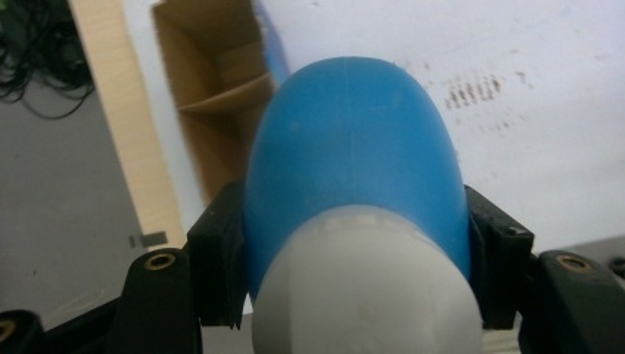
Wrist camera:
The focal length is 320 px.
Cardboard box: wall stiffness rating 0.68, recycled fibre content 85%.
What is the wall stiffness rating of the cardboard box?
0.68
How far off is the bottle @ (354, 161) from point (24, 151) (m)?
about 1.53 m
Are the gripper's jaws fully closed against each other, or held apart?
The gripper is partly open, with its jaws held apart around an object.
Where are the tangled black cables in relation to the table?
On the floor beside the table
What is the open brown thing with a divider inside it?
It is a cardboard box with compartments.
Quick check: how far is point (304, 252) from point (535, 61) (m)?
about 0.49 m
